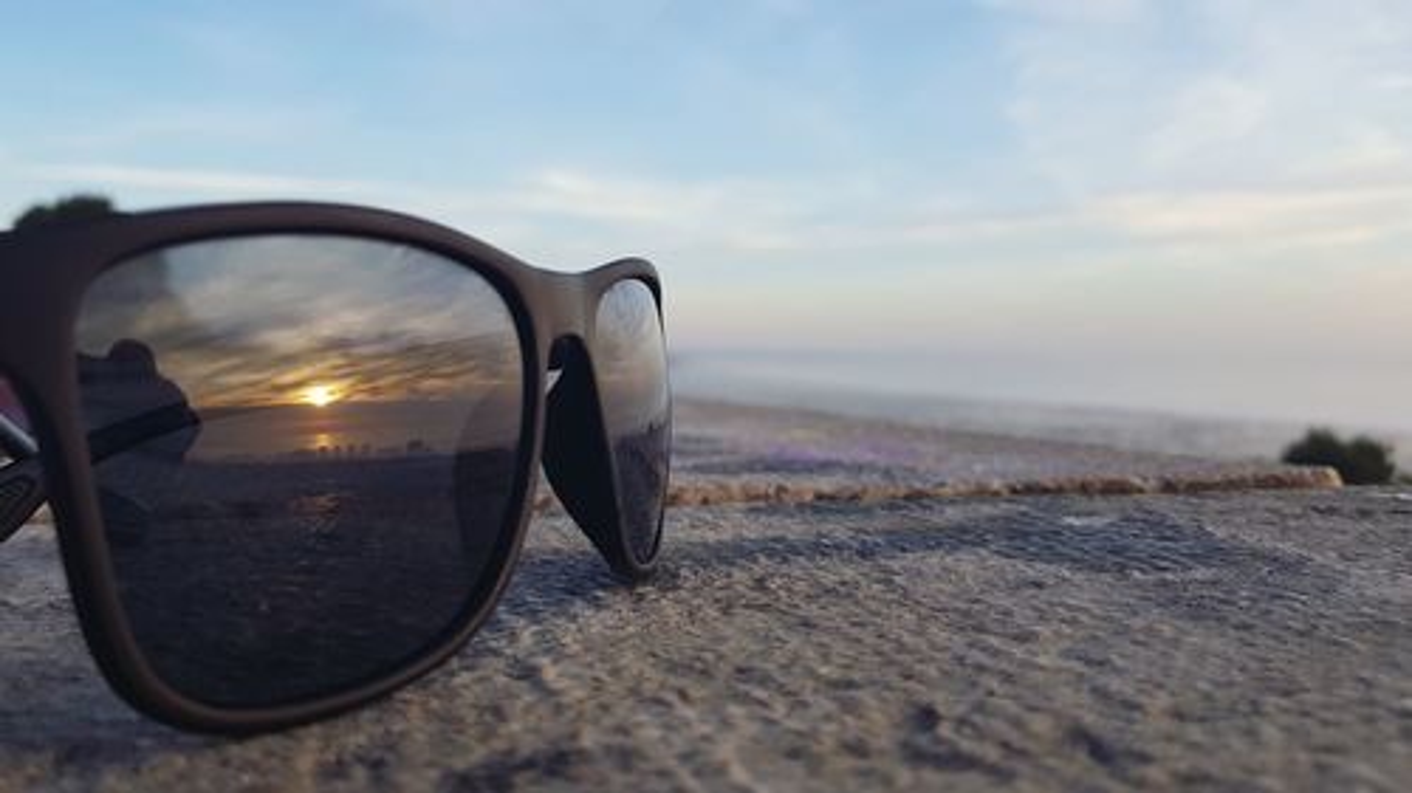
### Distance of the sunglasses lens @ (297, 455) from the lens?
The sunglasses lens @ (297, 455) sits about 18.9 cm away.

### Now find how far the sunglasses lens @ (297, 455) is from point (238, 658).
Approximately 2.1 cm.

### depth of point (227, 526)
Approximately 18.5 cm.

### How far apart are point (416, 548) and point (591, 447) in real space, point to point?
Just about 2.8 cm.

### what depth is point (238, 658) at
17.8 cm.

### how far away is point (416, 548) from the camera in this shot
I'd estimate 19.1 cm.

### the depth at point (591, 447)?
I'd say 21.2 cm.

